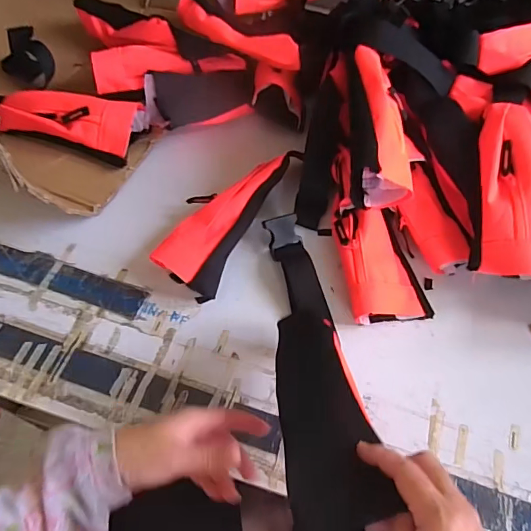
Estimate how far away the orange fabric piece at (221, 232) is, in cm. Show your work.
Edges: (290, 151), (180, 283)
True span ≈ 22.9 cm
Apparent span = √((290 - 180)² + (283 - 151)²) = 172 px
Focal length ≈ 450 px
Depth = focal length · true span / apparent span = 450 · 22.9 / 172 = 59.9 cm
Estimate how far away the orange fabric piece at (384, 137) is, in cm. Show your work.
Edges: (373, 50), (379, 208)
True span ≈ 19.2 cm
Apparent span = √((379 - 373)² + (208 - 50)²) = 158 px
Depth = focal length · true span / apparent span = 450 · 19.2 / 158 = 54.7 cm
